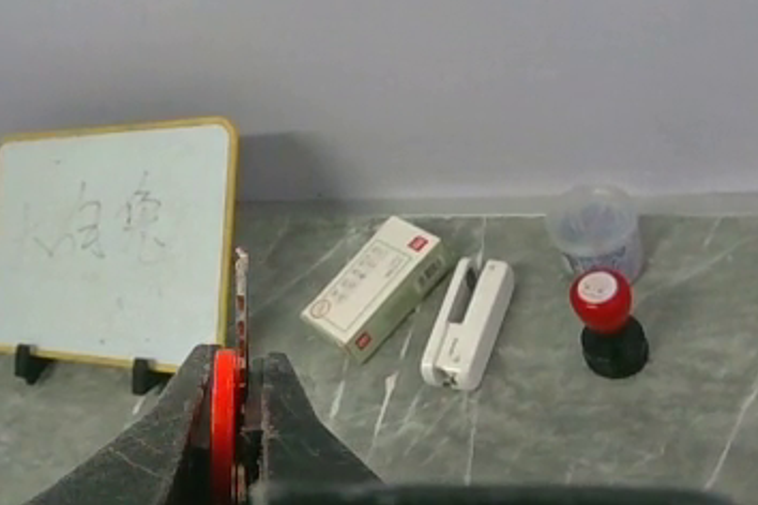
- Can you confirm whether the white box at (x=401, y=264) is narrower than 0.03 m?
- No
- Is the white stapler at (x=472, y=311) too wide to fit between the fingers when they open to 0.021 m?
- Yes
